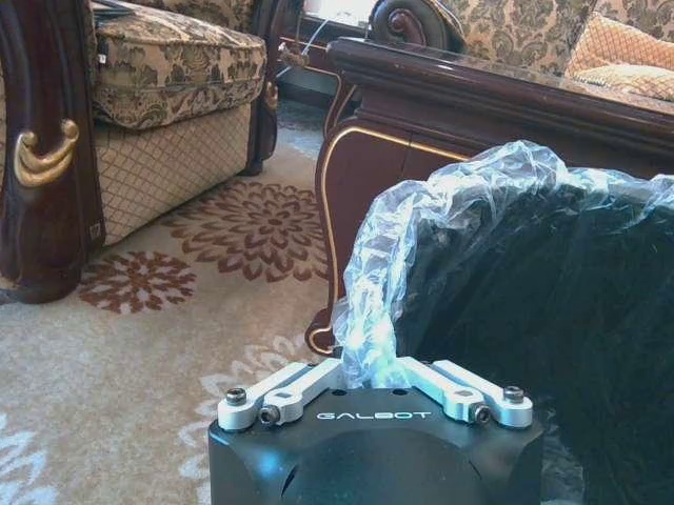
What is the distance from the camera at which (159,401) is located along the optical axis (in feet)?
2.01

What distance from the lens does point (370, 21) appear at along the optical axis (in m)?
1.60

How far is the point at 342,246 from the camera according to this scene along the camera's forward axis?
659 millimetres

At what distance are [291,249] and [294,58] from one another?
79.5cm

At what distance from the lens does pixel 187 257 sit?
0.95 meters

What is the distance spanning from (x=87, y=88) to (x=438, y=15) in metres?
1.33

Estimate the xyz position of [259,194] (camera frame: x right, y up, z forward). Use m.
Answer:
(-0.251, 0.203, 1.324)

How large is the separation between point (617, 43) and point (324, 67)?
1.29 metres

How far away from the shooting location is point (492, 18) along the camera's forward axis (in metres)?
1.96

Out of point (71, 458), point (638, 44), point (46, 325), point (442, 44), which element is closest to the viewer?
point (71, 458)

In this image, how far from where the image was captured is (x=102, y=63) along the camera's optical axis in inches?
26.43

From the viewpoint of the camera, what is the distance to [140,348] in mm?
690

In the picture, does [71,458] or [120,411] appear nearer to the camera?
[71,458]

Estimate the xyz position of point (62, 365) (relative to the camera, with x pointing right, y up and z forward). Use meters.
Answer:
(-0.422, -0.165, 0.631)

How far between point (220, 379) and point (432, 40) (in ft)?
4.81

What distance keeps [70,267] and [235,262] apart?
331 millimetres

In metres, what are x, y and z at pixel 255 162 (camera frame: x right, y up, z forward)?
(-0.278, 0.320, 1.391)

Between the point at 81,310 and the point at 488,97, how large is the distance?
29.16 inches

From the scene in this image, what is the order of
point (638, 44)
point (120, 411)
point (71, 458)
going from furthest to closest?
point (638, 44)
point (120, 411)
point (71, 458)

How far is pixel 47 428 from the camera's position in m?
0.54

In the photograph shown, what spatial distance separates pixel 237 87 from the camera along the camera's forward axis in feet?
3.29

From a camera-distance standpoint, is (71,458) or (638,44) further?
(638,44)

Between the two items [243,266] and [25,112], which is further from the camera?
[243,266]
